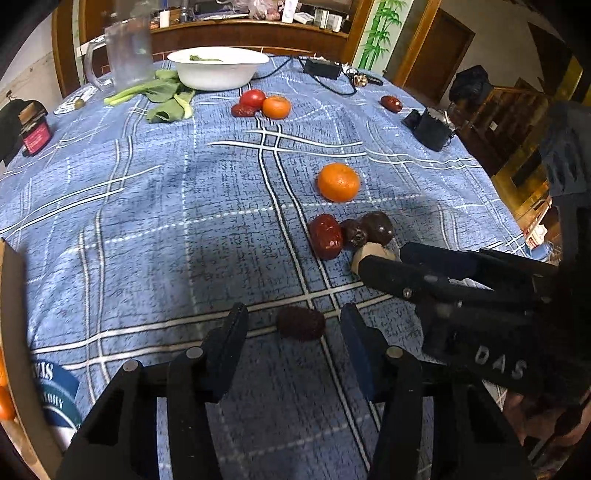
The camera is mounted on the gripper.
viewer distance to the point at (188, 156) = 151mm
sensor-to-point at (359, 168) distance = 210mm
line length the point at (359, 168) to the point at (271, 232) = 118mm
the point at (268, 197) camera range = 169mm
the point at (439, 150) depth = 285mm
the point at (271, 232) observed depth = 157mm
